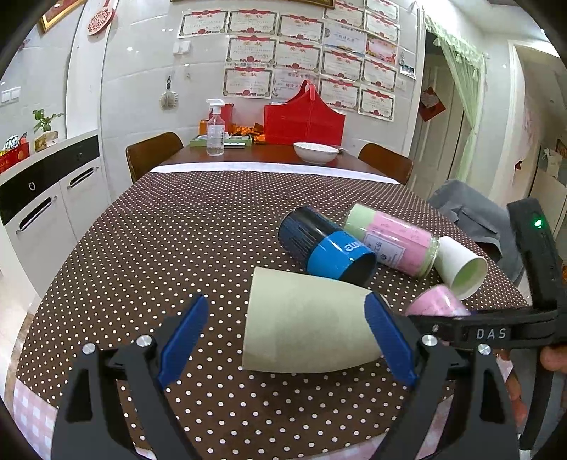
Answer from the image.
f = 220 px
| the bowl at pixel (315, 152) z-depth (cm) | 70.0 |
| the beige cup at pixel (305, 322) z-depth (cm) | 12.3 |
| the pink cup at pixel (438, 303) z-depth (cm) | 15.6 |
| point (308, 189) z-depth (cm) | 50.5 |
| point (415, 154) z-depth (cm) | 199.8 |
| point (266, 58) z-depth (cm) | 90.6 |
